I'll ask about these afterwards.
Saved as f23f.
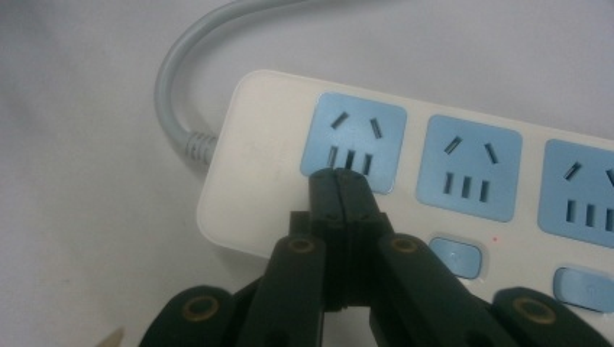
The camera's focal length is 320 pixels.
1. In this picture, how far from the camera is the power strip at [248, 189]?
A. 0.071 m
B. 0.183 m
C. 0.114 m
C.
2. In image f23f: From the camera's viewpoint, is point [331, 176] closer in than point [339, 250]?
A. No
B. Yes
A.
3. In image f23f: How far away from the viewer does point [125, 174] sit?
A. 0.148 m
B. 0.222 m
A.
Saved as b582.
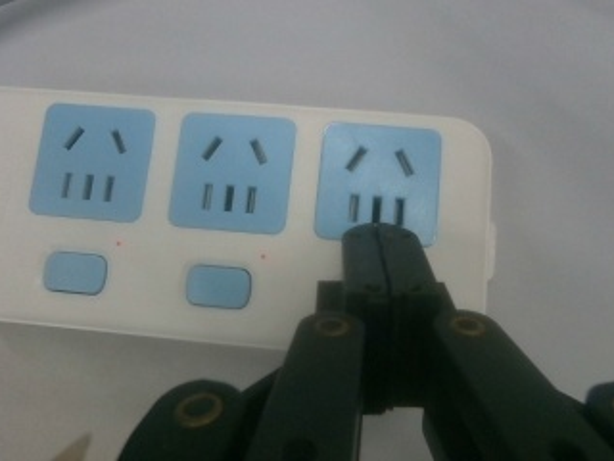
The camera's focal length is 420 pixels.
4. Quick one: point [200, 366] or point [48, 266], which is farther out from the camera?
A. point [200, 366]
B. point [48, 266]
A.
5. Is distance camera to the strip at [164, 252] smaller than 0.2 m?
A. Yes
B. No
A.
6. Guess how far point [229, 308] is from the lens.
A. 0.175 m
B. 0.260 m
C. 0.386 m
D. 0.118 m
D.
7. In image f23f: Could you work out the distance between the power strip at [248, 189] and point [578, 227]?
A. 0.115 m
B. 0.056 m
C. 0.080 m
A.
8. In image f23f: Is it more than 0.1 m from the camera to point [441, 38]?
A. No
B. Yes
B.
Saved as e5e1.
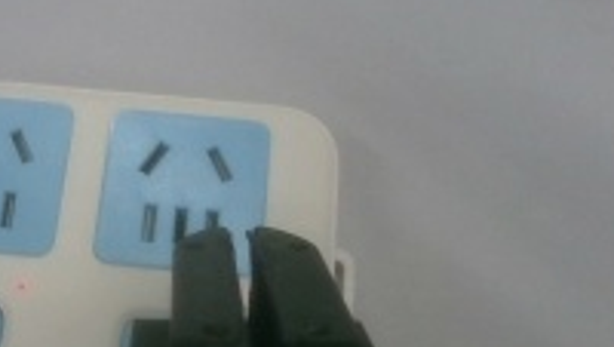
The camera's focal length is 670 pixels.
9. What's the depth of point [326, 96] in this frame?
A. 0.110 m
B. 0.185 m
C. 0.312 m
B.
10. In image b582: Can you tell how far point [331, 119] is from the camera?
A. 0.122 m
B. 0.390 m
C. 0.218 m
A.
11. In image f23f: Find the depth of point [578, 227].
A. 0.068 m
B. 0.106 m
B.
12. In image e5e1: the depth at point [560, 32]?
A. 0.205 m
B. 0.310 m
A.
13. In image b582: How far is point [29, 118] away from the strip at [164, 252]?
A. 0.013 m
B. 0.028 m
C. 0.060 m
C.
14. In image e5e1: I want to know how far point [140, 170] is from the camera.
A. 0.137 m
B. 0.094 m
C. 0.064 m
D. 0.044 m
A.
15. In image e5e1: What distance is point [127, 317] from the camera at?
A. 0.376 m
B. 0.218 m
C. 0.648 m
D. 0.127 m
D.
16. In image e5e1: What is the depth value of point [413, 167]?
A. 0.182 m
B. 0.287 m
A.
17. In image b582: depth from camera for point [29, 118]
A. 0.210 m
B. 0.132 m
B.
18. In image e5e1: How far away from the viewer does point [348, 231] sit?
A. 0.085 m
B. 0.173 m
B.
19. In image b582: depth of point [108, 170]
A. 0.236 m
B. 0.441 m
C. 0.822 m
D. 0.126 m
D.
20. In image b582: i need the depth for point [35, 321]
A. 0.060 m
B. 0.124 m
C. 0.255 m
B.
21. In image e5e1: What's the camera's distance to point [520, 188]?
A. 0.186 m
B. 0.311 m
A.
